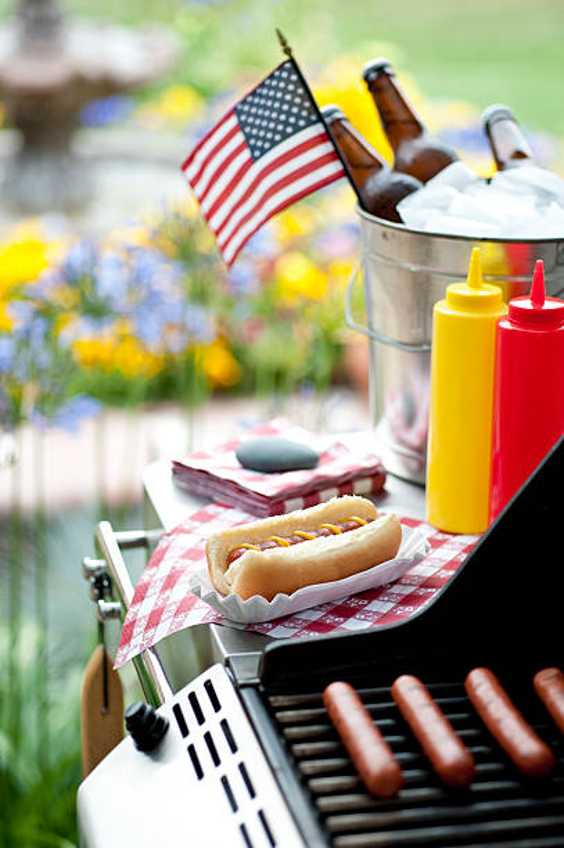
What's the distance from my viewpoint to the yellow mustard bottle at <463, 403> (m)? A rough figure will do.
Its depth is about 1.4 m.
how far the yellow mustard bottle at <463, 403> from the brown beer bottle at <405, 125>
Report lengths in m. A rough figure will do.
Around 0.3 m, point to point.
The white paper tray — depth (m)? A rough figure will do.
It's about 1.3 m away.
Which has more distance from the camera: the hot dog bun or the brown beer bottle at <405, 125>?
It's the brown beer bottle.
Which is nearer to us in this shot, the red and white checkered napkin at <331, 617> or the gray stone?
That would be the red and white checkered napkin.
